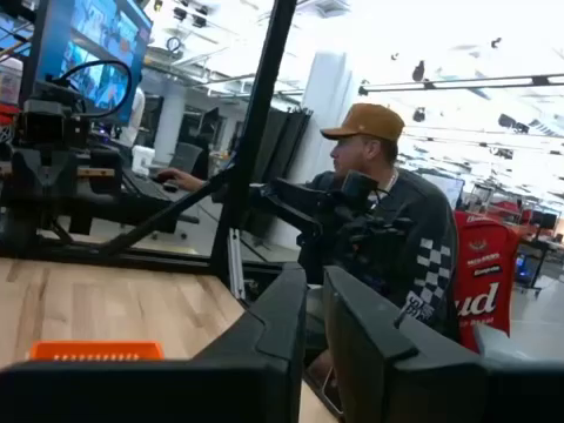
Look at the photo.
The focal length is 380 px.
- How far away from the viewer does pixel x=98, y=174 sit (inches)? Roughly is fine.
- about 21 in
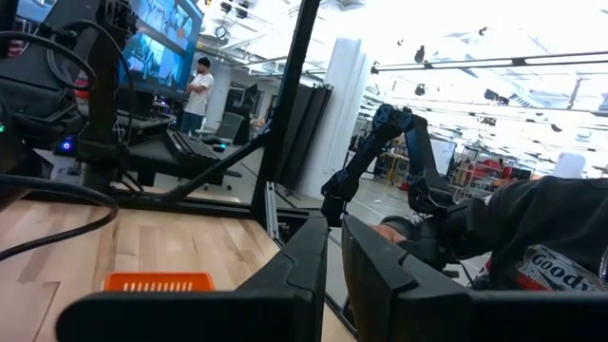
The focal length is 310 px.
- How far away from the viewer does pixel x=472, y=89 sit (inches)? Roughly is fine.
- about 163 in
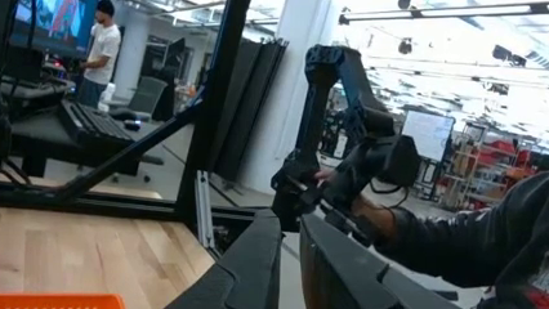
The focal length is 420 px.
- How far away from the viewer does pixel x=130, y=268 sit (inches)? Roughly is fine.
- about 20 in
